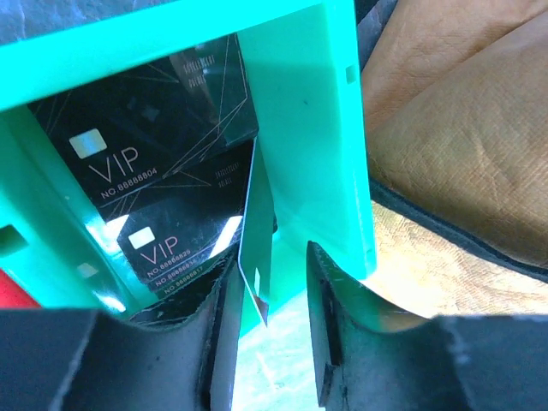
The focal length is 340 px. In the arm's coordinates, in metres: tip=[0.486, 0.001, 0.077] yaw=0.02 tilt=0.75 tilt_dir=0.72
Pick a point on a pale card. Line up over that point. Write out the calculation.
Pale card: pixel (257, 248)
Where the gripper would land: (257, 238)
Error right in the picture ≈ -0.005 m
Error up in the picture ≈ -0.001 m
Picture right, in the arm's axes = (cos(yaw), sin(yaw)) = (cos(0.02), sin(0.02)) = (1.000, 0.020)
Picture up, in the arm's axes = (-sin(yaw), cos(yaw)) = (-0.020, 1.000)
Move = error right × picture right + error up × picture up = -0.005 × (1.000, 0.020) + (-0.001) × (-0.020, 1.000) = (-0.005, -0.001) m
New position = tip + move = (0.486, 0.001) + (-0.005, -0.001) = (0.481, 0.000) m
Length of the move = √((-0.005)² + (-0.001)²) = 0.005 m
Lined up already (within 0.02 m)? 0.005 < 0.02, so yes
